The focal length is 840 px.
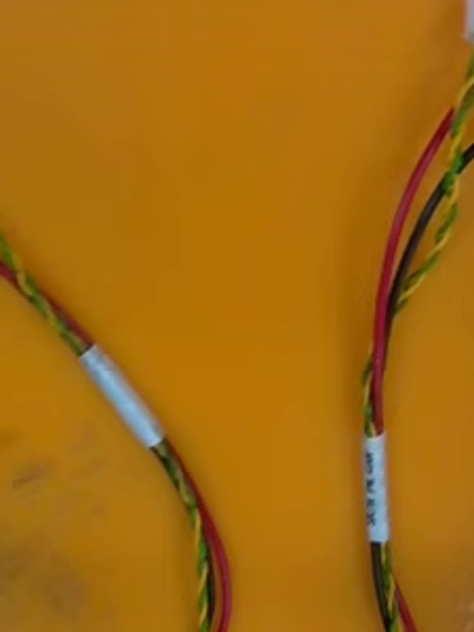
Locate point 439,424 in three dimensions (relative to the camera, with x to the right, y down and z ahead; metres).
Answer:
(0.041, 0.022, 0.169)

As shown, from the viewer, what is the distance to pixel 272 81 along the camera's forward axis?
15.1 cm

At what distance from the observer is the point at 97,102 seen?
0.151 metres

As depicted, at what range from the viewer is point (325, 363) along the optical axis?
165 millimetres

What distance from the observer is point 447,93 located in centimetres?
15.2

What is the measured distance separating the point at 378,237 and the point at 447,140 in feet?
0.069

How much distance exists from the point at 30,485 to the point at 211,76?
9.0cm

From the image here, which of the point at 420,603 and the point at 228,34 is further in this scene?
the point at 420,603

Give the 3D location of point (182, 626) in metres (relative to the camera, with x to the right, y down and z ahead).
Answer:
(-0.012, 0.070, 0.182)

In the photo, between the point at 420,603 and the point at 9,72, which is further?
the point at 420,603

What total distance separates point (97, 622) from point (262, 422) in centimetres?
6.1

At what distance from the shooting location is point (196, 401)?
16.7 cm

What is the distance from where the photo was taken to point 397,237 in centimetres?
15.3

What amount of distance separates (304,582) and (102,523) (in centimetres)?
4.6

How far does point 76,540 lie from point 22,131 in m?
0.085

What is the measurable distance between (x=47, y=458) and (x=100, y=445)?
12mm

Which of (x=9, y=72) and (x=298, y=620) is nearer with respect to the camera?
(x=9, y=72)

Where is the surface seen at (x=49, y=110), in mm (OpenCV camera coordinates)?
(-34, -37, 151)

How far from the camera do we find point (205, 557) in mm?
172

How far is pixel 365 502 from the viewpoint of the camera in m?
0.170

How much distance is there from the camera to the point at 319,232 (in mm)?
158
